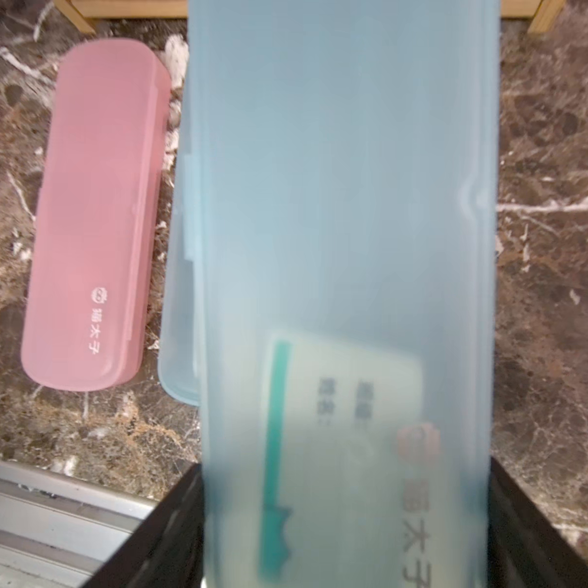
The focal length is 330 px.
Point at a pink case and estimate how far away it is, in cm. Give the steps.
Pixel: (97, 203)
Edges: (77, 390), (115, 40)
Apparent span = √((115 − 77)² + (390 − 40)²) = 352 px
Real span ≈ 21.7 cm
Distance = focal length × real span / apparent span = 330 × 21.7 / 352 = 20.3 cm
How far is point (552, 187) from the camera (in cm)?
19.5
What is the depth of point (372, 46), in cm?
7.4
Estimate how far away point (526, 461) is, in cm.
18.5
